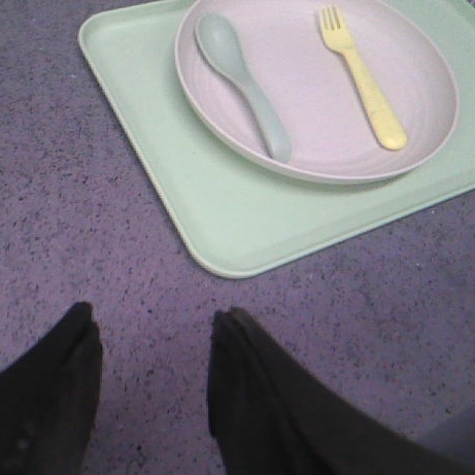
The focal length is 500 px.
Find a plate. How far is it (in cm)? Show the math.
Pixel: (305, 79)
Endpoints: (184, 91), (456, 91)
Size in pixels = 456 − 184 = 272 px
Actual size ≈ 21.3 cm
Depth = focal length × actual size / size in pixels = 500 × 21.3 / 272 = 39.2 cm
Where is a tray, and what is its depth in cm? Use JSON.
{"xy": [245, 221], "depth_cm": 35.1}
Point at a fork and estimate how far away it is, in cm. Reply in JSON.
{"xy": [385, 124], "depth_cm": 40.1}
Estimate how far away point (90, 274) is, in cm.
32.1
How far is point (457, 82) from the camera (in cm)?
44.8
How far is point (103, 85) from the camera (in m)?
0.391
